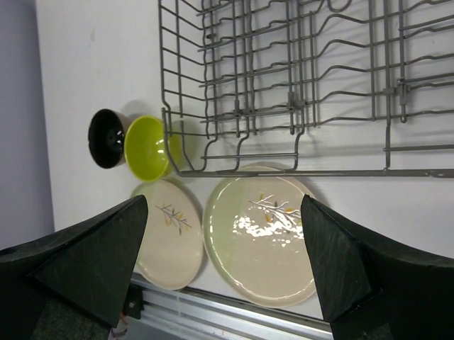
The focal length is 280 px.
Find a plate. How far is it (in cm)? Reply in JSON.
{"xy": [171, 253], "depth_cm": 51.8}
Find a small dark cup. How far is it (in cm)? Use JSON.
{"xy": [108, 129], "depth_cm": 56.3}
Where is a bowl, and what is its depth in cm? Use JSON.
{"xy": [147, 159], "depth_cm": 50.5}
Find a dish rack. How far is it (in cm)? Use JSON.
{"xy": [240, 56], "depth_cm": 41.9}
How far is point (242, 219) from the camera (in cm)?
43.0
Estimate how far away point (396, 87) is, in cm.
31.3
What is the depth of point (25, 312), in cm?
6.5
